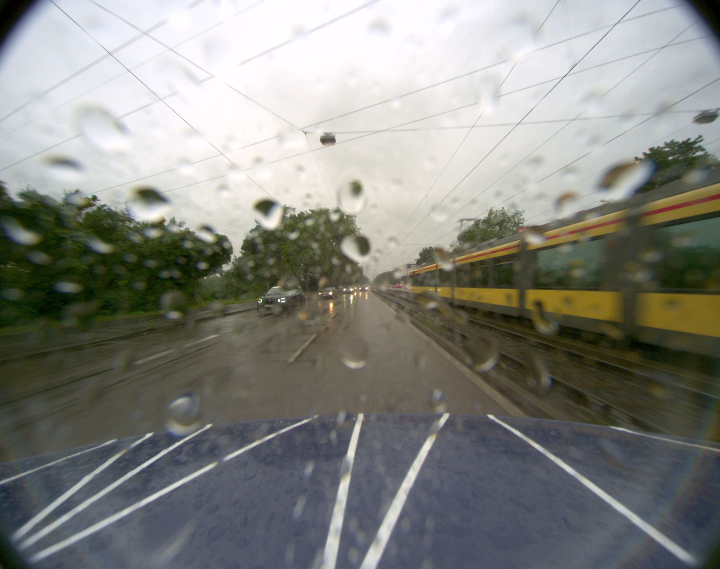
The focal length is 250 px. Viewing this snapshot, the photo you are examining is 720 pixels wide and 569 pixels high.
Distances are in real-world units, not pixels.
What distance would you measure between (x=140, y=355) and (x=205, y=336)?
237cm

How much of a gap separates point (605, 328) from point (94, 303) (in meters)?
21.0

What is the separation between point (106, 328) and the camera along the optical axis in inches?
394

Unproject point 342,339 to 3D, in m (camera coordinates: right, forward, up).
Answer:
(-0.57, 7.84, -1.60)

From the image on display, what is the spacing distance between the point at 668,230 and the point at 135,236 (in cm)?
2310

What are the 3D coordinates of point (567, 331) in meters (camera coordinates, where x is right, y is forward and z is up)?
(5.45, 6.69, -1.16)

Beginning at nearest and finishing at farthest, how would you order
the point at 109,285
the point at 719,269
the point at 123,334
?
1. the point at 719,269
2. the point at 123,334
3. the point at 109,285

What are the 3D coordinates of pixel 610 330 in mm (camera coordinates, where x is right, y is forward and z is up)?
(5382, 5452, -921)

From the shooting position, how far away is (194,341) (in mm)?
8085

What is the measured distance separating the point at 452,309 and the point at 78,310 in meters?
21.5

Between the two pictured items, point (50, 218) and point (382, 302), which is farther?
point (382, 302)

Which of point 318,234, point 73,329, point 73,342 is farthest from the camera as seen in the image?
point 318,234

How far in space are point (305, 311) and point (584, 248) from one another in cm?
1352

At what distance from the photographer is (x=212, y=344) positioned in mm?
7674

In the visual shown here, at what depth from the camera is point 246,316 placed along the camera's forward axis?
14713mm

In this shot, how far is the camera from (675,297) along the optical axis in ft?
14.2

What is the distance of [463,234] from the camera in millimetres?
47131

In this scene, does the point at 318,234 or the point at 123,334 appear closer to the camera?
the point at 123,334

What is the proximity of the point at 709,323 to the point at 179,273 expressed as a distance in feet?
67.8

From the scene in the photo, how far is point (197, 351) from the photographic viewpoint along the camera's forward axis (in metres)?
6.91

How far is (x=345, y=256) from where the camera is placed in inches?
2236

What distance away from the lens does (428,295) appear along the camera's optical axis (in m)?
20.7

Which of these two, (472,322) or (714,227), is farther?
(472,322)
